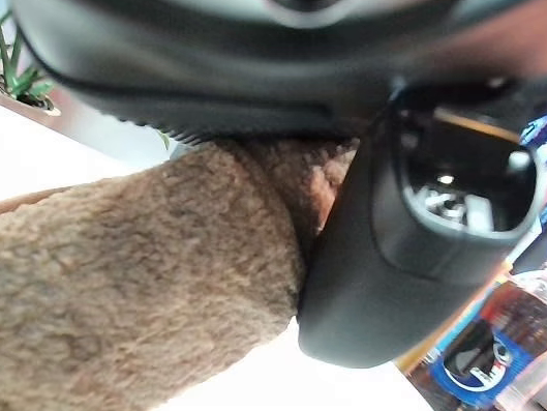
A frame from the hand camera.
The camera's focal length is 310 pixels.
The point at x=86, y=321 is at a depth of 0.08 metres.
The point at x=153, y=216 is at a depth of 0.08 metres.
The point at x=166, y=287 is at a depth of 0.08 metres.
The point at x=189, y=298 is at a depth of 0.08 metres.
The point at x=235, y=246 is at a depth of 0.08 metres.
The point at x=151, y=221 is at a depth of 0.08 metres.
